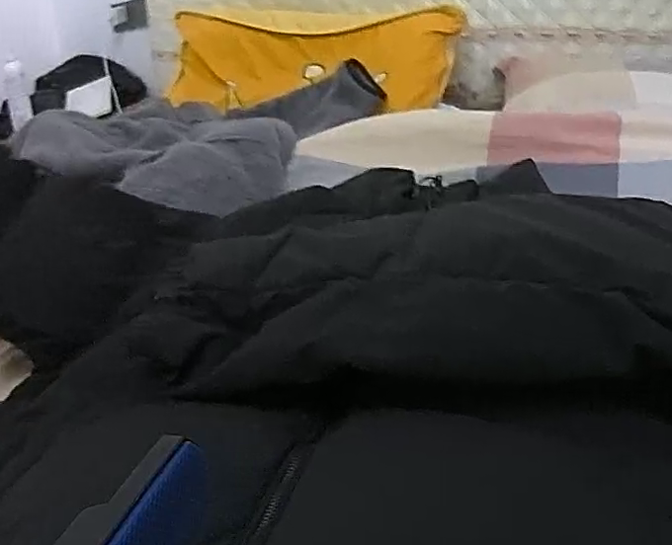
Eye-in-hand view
### I want the depth gap: how far behind pixel (262, 80) is pixel (12, 54), in centimeters? Leave out the unit.
32.5

### Let me know the depth of pixel (399, 310). Measure in centimeters. Leave out the unit.
31.0

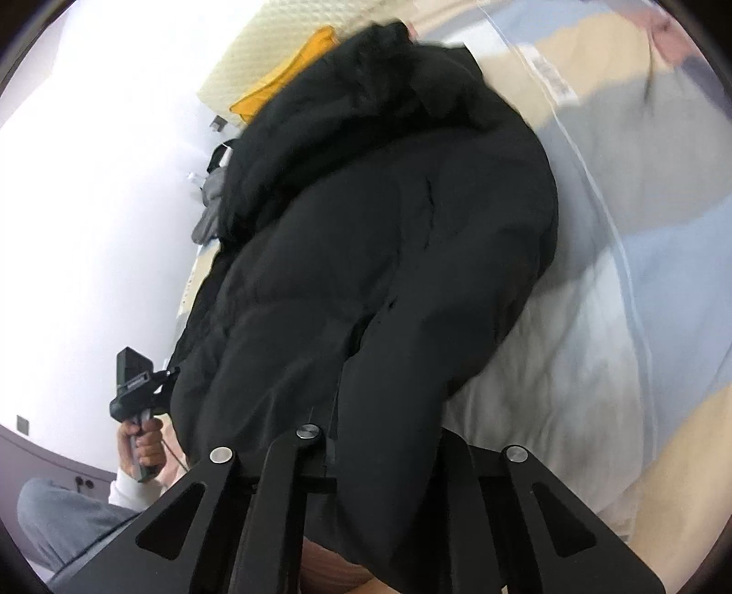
### Let me know the depth of pixel (291, 365). Measure in centimeters. Leave out the unit.
18.6

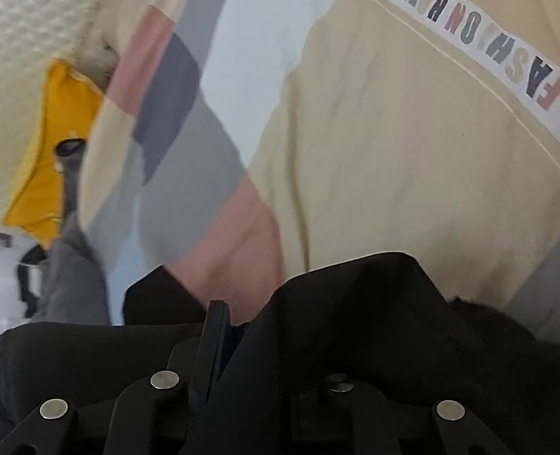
### Let me know the depth of pixel (133, 139). Measure in centimeters. Leave out the unit.
54.7

